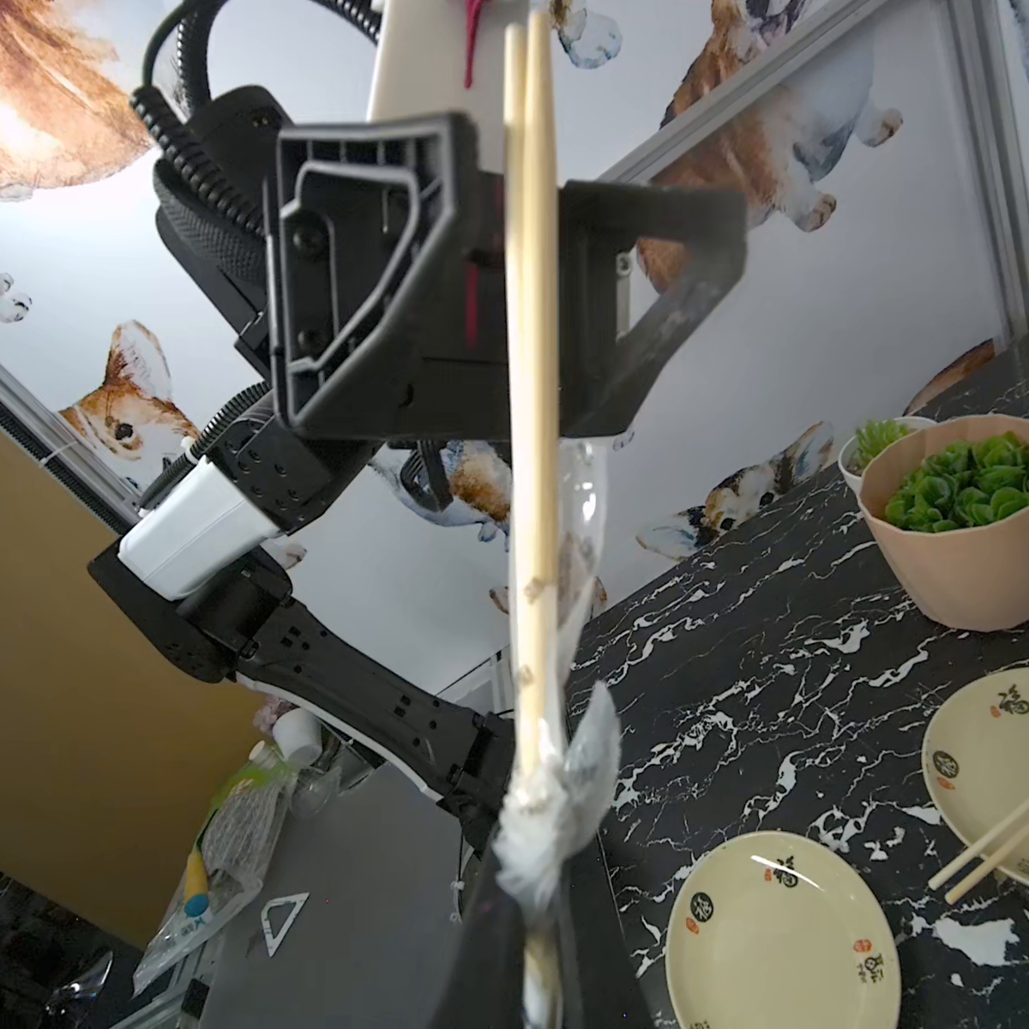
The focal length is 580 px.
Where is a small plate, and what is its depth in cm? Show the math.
Pixel: (780, 937)
Edge pixels: (668, 930), (889, 930)
Span in the image = 889 − 668 = 221 px
Actual span ≈ 14.8 cm
Distance = focal length × actual span / span in the image = 580 × 14.8 / 221 = 38.8 cm
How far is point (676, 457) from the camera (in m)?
0.75
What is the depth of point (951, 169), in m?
0.65
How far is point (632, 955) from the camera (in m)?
0.07
